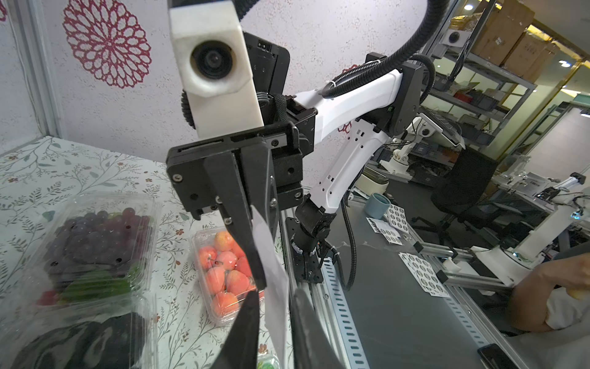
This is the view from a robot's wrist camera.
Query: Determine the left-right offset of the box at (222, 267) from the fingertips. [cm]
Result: left 11.0 cm
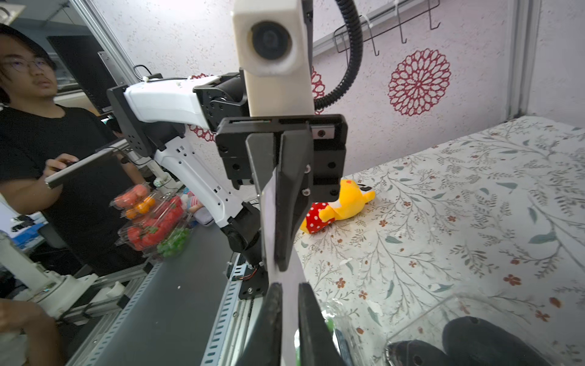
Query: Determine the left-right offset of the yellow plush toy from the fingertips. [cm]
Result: right 7.7 cm
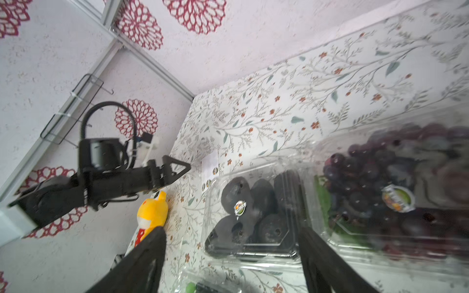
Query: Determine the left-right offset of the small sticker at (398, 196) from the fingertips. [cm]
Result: right 16.2 cm
